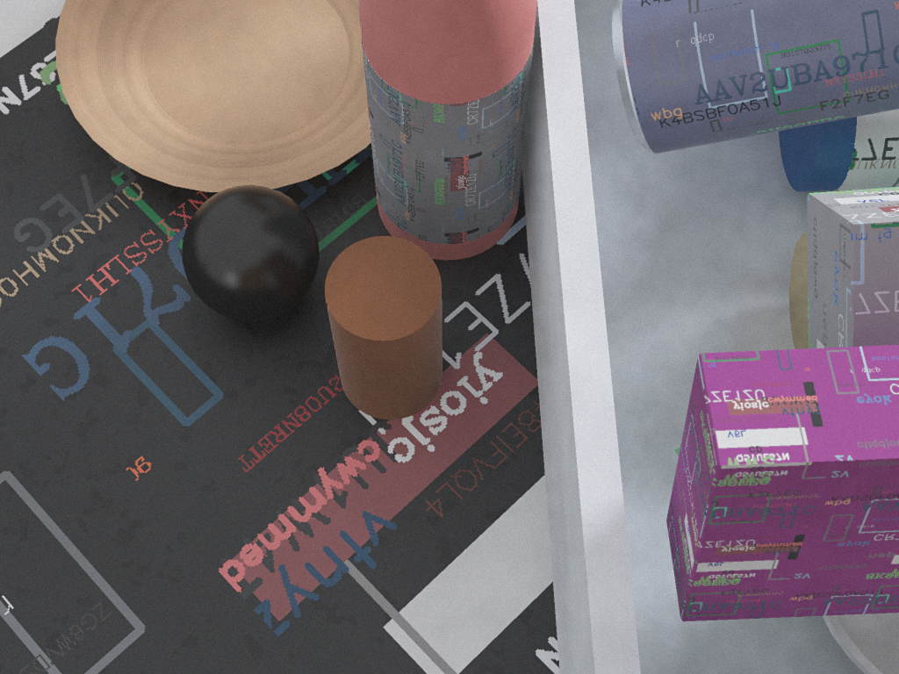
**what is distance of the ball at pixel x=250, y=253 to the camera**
It's about 0.547 m away.

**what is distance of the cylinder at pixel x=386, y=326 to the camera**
It's about 0.504 m away.

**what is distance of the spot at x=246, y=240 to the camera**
It's about 0.547 m away.

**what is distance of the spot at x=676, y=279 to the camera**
It's about 0.599 m away.

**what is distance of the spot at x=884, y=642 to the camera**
It's about 0.528 m away.

